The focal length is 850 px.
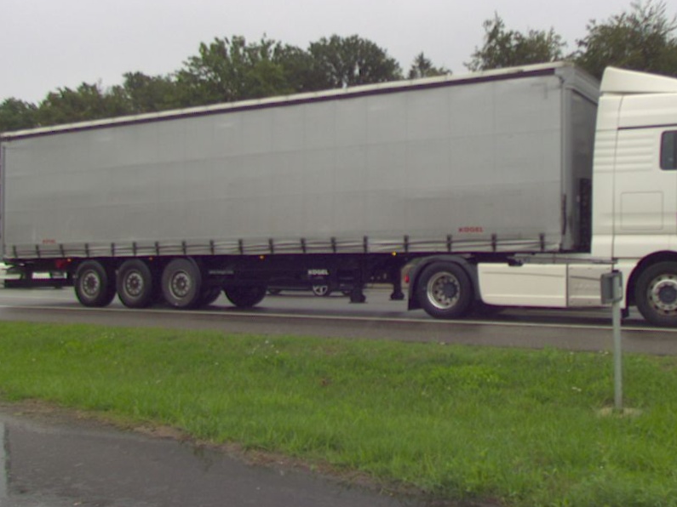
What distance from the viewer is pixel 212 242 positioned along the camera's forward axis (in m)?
16.8

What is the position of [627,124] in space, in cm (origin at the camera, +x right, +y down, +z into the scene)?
(439, -191, 1290)

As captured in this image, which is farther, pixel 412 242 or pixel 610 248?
pixel 412 242

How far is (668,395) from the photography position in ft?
24.6

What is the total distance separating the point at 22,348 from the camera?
1210cm

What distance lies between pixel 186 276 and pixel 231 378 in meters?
7.48

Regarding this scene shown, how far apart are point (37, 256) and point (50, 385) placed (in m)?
11.2

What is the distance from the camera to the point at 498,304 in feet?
45.3

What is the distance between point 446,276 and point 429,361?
16.4ft

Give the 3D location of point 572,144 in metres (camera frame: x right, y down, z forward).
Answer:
(3.67, -1.67, 13.28)

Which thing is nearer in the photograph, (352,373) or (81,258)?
(352,373)

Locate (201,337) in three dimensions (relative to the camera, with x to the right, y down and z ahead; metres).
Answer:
(-1.86, 1.11, 11.58)

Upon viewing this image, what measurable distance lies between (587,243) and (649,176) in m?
1.33

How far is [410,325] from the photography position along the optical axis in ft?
43.3

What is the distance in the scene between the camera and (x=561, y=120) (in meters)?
13.4

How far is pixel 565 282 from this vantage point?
46.2 ft

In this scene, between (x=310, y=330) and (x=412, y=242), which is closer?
(x=310, y=330)

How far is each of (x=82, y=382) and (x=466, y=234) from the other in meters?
6.87

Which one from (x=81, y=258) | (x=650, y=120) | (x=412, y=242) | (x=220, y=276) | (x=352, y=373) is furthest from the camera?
(x=81, y=258)

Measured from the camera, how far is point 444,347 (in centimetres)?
985

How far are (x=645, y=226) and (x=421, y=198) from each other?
12.0ft

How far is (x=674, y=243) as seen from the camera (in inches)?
497

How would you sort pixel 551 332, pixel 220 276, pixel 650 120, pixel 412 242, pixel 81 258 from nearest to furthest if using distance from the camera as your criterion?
1. pixel 551 332
2. pixel 650 120
3. pixel 412 242
4. pixel 220 276
5. pixel 81 258
